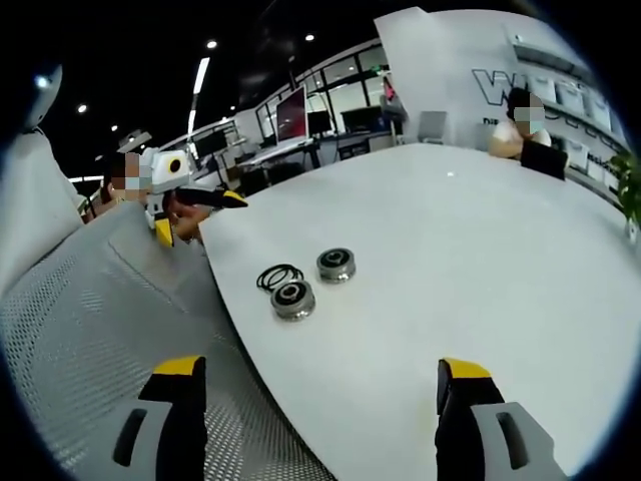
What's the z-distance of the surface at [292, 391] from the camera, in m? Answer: 0.134
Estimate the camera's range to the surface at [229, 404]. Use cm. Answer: 12.5
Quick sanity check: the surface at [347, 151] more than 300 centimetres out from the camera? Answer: No
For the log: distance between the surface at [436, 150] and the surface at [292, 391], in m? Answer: 1.009
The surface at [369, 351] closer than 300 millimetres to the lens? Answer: Yes
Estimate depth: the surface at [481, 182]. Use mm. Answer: 384
